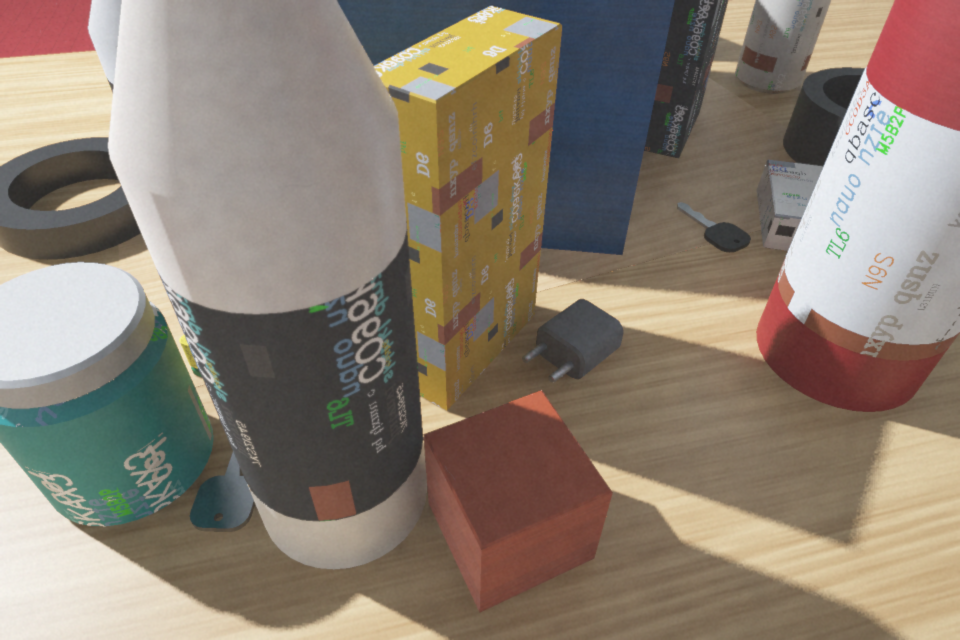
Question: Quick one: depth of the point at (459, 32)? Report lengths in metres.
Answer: 0.271 m.

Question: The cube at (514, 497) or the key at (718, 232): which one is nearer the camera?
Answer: The cube.

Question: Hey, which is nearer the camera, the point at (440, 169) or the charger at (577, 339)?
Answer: The point at (440, 169).

